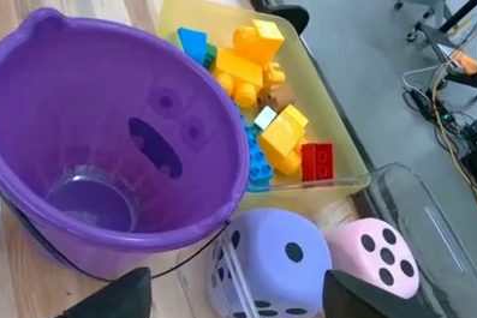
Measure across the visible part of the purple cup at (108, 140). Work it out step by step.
Actual size ≈ 16.3 cm
Endpoints: (14, 30), (196, 242)
Size in the image = √((196 − 14)² + (242 − 30)²) = 279 px
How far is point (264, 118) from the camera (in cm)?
45.2
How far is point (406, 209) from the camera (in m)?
0.40
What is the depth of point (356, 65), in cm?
258.5
